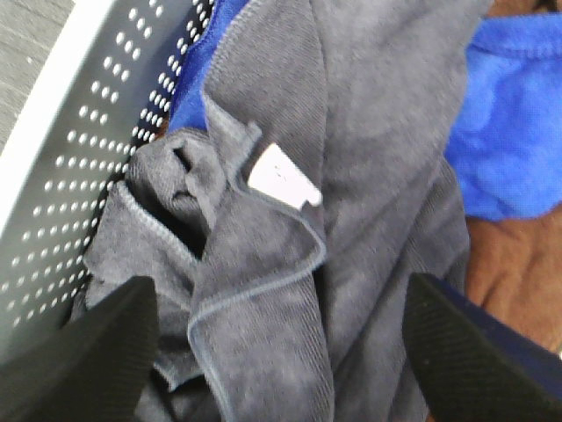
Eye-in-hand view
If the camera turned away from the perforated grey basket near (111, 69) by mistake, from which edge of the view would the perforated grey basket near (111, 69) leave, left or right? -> left
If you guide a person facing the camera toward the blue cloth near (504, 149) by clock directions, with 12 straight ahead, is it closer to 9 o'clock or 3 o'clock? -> 9 o'clock
